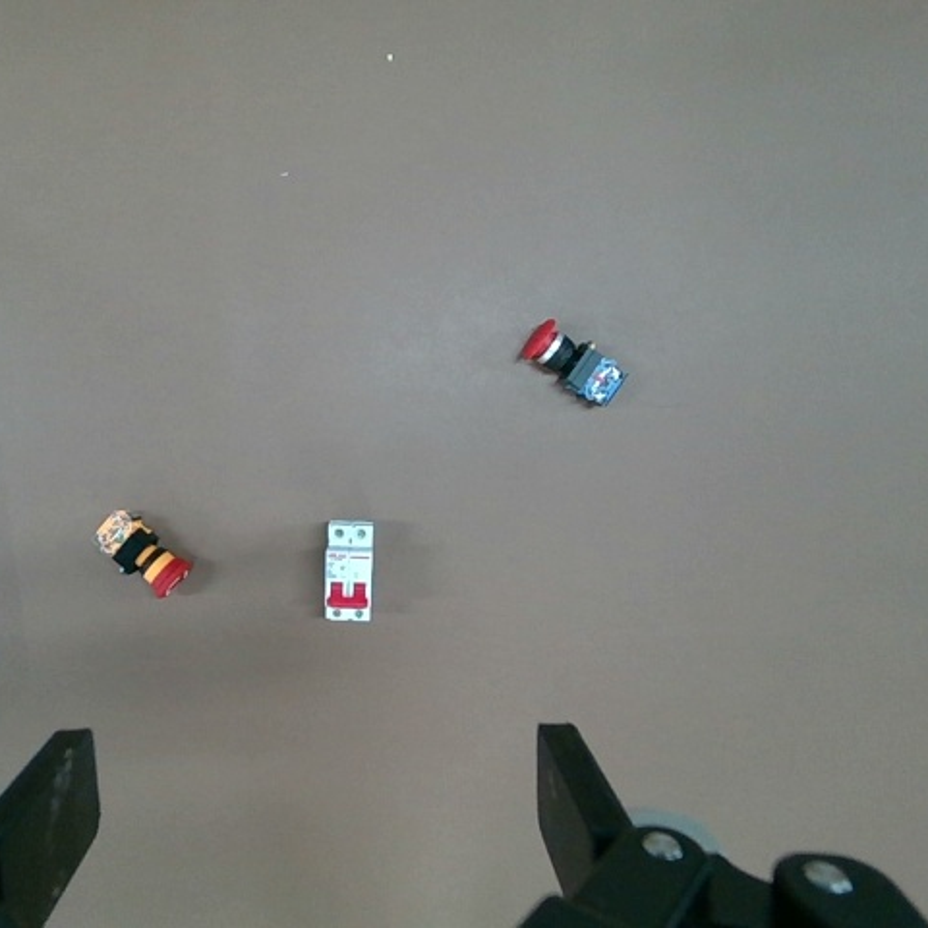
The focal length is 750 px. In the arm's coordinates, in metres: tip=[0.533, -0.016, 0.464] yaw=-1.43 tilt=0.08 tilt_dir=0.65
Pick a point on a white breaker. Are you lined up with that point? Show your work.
White breaker: at (350, 540)
Going straight down, the gripper lands at: (369, 511)
Offset right in the picture ~ -0.013 m
Offset up in the picture ~ -0.017 m
Picture right, in the arm's axes = (cos(yaw), sin(yaw)) = (cos(-1.43), sin(-1.43)) = (0.140, -0.990)
Picture up, in the arm's axes = (-sin(yaw), cos(yaw)) = (0.990, 0.140)
Move = offset right * picture right + offset up * picture up = -0.013 * (0.140, -0.990) + (-0.017) * (0.990, 0.140) = (-0.019, 0.010) m
Goal = tip + move = (0.533, -0.016) + (-0.019, 0.010) = (0.514, -0.006) m
Distance to move = sqrt((-0.019)**2 + 0.010**2) = 0.021 m
Lined up (within 0.02 m)? 0.021 >= 0.02, so no
